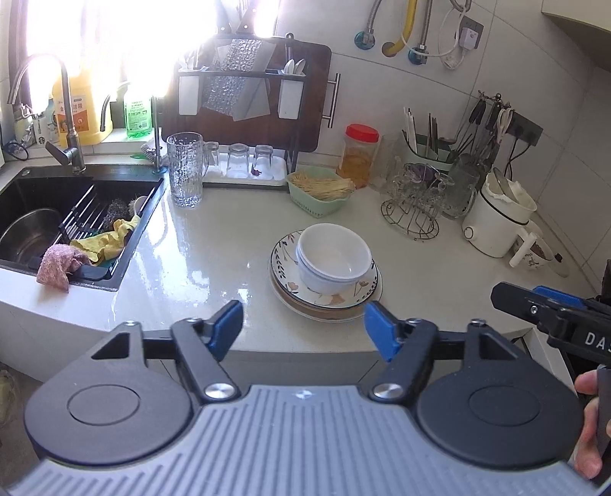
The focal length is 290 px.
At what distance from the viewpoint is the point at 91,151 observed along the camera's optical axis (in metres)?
0.72

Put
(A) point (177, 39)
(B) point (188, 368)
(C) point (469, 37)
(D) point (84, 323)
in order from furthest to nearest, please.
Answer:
(C) point (469, 37)
(A) point (177, 39)
(D) point (84, 323)
(B) point (188, 368)

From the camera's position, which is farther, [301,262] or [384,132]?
[384,132]

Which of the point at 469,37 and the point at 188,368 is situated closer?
the point at 188,368

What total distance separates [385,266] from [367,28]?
0.60 metres

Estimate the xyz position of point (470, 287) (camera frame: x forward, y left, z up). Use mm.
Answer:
(569, -377, -110)

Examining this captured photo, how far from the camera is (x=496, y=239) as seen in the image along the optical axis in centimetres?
63.6

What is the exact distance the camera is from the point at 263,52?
1.612 feet

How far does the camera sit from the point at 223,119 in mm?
653

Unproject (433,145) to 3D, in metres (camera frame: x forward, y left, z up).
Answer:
(0.741, -0.372, 0.275)

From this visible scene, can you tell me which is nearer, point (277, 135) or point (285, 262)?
point (285, 262)

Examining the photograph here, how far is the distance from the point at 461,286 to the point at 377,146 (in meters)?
0.44

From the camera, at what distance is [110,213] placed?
24.42 inches

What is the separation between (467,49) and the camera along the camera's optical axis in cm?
60.4

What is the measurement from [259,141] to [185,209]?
10.31 inches

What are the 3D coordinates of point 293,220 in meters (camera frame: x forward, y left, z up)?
(0.639, 0.025, 0.042)

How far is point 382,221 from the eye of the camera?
2.298 feet

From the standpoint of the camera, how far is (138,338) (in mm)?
76

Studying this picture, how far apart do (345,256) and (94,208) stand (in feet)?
2.33

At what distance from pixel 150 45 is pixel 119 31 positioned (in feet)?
0.46

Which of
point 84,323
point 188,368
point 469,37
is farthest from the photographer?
point 469,37

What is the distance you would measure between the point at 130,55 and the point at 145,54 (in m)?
0.06

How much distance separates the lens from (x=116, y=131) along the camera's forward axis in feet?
2.54
